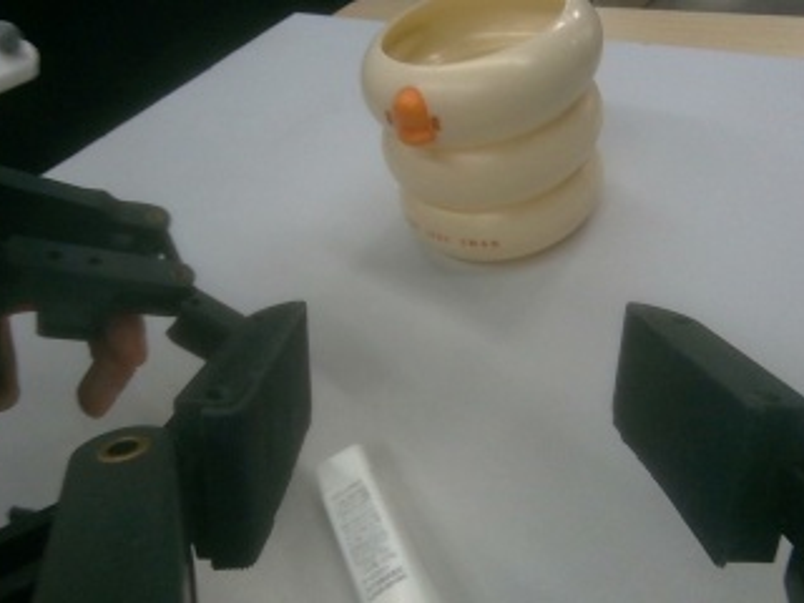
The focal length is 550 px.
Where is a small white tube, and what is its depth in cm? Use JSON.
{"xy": [383, 548], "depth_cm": 17.1}
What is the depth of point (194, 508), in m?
0.069
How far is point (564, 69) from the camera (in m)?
0.208
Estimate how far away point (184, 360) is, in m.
0.278
